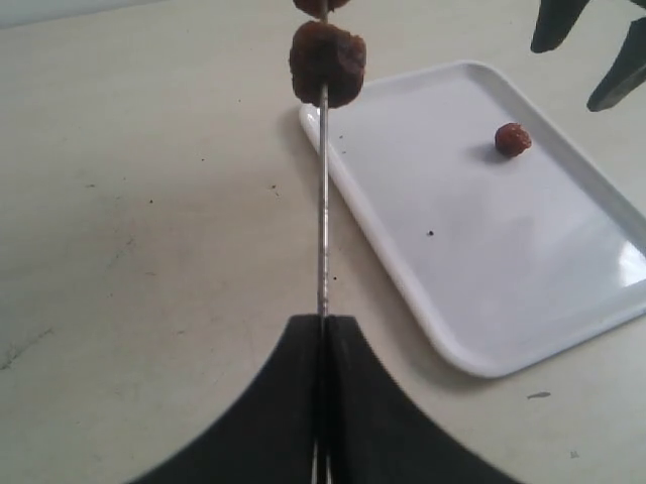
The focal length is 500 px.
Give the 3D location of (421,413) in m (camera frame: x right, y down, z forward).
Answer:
(0.016, 0.030, 0.078)

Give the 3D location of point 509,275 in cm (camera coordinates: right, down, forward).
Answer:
(12.1, 3.6, 32.2)

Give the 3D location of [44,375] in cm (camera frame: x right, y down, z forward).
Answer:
(-14.8, 8.4, 26.9)

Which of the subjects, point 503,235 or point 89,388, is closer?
point 89,388

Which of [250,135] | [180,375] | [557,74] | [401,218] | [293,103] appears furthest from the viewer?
[557,74]

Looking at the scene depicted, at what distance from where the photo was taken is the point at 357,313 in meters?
0.30

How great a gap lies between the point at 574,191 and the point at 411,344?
7.20 inches

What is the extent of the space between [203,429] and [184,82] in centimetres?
29.0

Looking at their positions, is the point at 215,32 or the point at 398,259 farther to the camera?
the point at 215,32

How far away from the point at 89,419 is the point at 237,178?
179 mm

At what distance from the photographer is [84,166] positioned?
36.3 centimetres

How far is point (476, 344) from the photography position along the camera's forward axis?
0.29m

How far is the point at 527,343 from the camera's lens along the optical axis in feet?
0.96

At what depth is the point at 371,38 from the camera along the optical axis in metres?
0.48

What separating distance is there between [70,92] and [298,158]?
0.20 metres

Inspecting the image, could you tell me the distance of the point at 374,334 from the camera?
29.3 cm

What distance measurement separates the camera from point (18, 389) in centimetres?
26.4

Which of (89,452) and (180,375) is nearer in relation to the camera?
(89,452)

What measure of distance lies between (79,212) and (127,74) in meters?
0.15

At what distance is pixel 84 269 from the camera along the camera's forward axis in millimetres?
310

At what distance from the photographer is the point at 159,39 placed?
466 mm

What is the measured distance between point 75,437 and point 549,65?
47.6cm

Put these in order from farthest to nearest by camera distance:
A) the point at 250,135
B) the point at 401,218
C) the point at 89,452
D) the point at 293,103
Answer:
the point at 293,103, the point at 250,135, the point at 401,218, the point at 89,452
